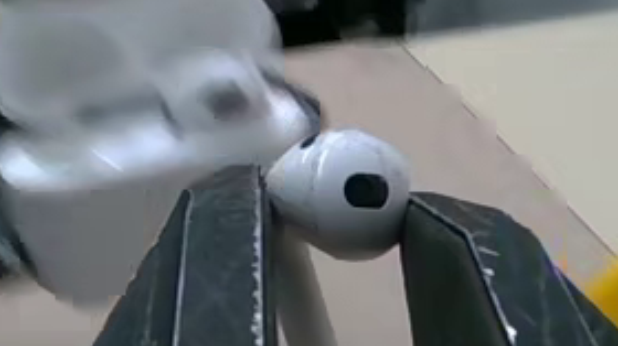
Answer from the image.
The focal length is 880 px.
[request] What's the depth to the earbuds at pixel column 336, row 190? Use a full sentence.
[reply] The earbuds at pixel column 336, row 190 appears at a camera distance of 9.4 cm.
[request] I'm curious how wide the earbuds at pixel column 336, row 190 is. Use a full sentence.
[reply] The earbuds at pixel column 336, row 190 has a width of 1.5 cm.
